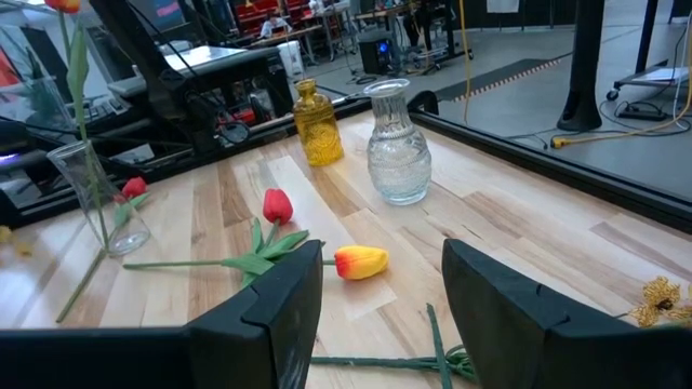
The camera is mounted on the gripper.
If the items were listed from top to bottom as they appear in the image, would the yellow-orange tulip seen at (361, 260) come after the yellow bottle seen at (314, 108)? yes
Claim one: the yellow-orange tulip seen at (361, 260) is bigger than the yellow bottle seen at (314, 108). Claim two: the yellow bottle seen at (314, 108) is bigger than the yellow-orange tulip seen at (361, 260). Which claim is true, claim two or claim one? claim two
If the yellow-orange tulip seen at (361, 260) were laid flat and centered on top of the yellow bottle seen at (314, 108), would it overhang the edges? no
